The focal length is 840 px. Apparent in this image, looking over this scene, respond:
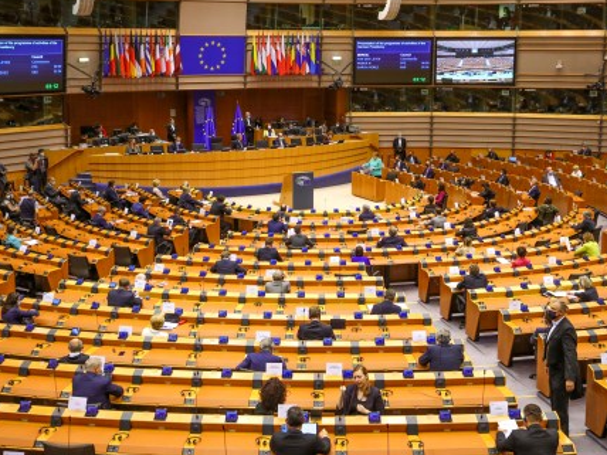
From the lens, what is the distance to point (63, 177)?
29.4 metres

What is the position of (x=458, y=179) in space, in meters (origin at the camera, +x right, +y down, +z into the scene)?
(5.19, -1.61, 28.09)

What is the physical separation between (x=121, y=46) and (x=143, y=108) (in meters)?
3.82

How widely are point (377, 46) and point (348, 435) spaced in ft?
92.2

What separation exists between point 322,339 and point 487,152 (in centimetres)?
2548

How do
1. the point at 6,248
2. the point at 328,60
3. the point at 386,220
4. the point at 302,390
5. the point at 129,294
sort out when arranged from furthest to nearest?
the point at 328,60 → the point at 386,220 → the point at 6,248 → the point at 129,294 → the point at 302,390

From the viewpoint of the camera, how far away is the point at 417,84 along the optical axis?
3555 centimetres

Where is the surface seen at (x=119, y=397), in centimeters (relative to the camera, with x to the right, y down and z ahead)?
(-218, 202, 1010)

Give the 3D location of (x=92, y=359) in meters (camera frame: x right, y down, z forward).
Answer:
(-2.46, 1.54, 9.92)

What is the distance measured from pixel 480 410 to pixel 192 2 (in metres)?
26.1

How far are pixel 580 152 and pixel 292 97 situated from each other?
12.5m

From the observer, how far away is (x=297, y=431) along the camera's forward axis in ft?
27.5

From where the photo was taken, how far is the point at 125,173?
1161 inches

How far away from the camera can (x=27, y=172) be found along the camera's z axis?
27.2 m

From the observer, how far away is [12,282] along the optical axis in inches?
643

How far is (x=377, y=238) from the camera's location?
65.8 ft

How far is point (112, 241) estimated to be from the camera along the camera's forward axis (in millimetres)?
19859

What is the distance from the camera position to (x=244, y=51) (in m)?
33.7

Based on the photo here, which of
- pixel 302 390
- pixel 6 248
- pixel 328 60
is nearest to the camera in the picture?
pixel 302 390

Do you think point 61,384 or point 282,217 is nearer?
point 61,384

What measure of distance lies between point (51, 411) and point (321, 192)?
72.7ft

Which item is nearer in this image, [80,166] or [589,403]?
[589,403]

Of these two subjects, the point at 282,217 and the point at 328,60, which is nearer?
the point at 282,217
